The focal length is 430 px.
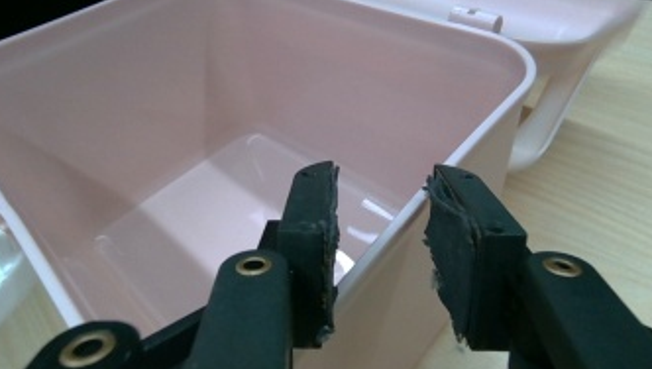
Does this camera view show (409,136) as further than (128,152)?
No

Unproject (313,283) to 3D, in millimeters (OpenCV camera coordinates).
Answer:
(-2, 17, 74)

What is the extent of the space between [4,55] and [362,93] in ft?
0.55

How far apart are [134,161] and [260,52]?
0.329 feet

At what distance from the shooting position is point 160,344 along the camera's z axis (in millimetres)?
65

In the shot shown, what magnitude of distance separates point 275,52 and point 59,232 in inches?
6.16

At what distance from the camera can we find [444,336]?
0.21 meters

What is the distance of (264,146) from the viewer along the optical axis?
11.87 inches

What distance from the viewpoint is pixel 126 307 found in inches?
9.01

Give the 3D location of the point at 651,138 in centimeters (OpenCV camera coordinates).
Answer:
(22.1, -3.1, 27.6)

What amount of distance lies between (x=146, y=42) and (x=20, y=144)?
80 mm

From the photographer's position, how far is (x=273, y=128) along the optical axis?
299 millimetres

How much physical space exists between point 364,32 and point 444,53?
4.3cm

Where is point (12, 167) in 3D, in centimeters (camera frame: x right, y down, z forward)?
(-15.2, -0.8, 21.4)

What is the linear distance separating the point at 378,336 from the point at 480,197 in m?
0.06

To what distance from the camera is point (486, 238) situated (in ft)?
0.23

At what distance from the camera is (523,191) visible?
26.1cm

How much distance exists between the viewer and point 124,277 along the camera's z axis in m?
0.24

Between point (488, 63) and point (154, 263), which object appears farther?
point (154, 263)

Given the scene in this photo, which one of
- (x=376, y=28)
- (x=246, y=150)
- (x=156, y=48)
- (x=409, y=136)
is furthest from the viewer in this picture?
(x=246, y=150)

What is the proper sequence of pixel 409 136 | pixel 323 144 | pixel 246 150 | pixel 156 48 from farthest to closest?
pixel 246 150 > pixel 323 144 > pixel 156 48 > pixel 409 136

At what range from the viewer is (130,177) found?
263mm
